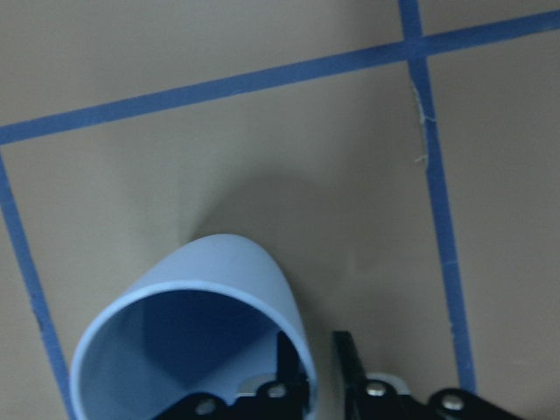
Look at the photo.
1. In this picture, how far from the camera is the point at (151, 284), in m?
0.132 m or so.
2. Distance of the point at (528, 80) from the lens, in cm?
Looks like 21.1 cm.
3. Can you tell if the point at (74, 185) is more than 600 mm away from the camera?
No
